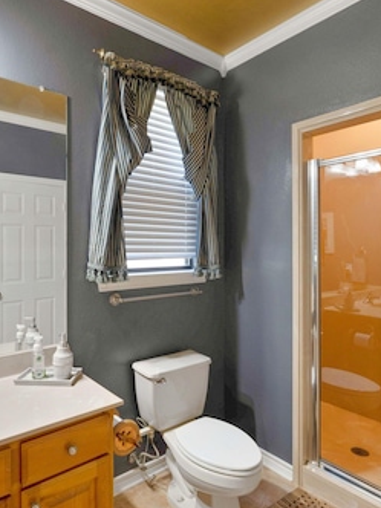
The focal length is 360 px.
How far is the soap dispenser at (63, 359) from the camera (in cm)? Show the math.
Edge pixels: (63, 333), (63, 379)
Real span ≈ 19.2 cm
Span in pixels = 379 - 333 = 46 px
Distance from the camera = focal length × real span / span in pixels = 360 × 19.2 / 46 = 150.3 cm
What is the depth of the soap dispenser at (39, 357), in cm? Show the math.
Edge pixels: (38, 335), (38, 379)
Real span ≈ 19.0 cm
Span in pixels = 379 - 335 = 44 px
Distance from the camera = focal length × real span / span in pixels = 360 × 19.0 / 44 = 155.5 cm
